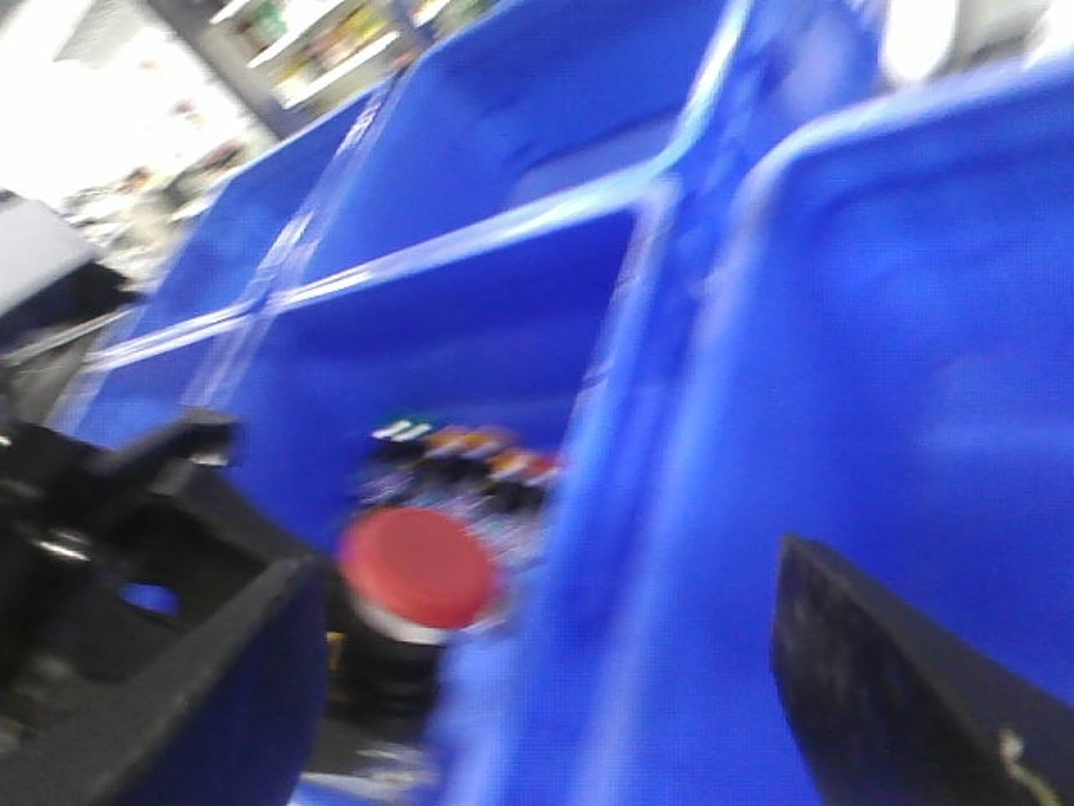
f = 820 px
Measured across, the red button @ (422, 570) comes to 3.7 cm.
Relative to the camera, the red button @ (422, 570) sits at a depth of 18.3 cm.
